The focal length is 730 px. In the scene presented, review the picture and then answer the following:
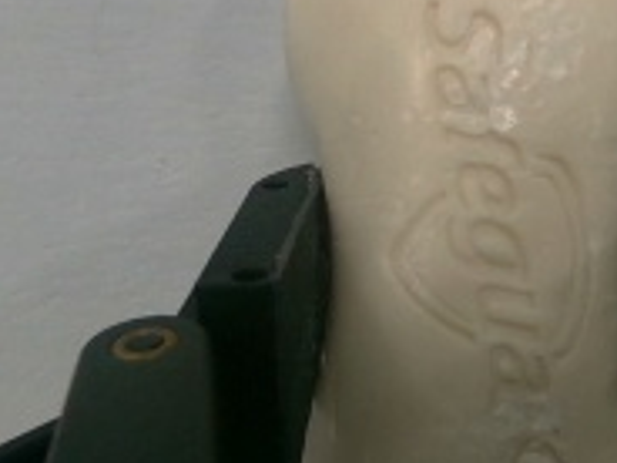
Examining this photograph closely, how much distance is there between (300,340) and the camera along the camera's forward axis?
0.269ft

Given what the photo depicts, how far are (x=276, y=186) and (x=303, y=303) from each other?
24 millimetres

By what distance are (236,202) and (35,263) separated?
30 millimetres

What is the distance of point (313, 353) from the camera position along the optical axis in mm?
88

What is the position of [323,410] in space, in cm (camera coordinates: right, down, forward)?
(0.2, 2.1, 8.8)

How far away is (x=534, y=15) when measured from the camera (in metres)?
0.077

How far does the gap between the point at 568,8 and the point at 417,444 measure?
0.051m

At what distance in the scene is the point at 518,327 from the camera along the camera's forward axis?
77 mm

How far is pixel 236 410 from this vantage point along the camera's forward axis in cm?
7.8

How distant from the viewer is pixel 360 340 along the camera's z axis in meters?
0.083

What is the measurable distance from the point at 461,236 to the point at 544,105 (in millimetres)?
17

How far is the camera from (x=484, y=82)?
0.078m

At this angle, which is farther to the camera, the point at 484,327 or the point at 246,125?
the point at 246,125

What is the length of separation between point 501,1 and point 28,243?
0.252 feet

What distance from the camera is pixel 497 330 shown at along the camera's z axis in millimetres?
77

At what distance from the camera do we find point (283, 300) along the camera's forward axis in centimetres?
7.7

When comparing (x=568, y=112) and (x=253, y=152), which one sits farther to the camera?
(x=253, y=152)

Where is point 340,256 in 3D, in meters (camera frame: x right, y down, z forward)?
(0.004, 0.003, 0.088)

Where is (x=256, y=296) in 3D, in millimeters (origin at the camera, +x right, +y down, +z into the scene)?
(-5, 7, 74)

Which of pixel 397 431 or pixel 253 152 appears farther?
pixel 253 152

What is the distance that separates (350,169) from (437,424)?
1.20 inches
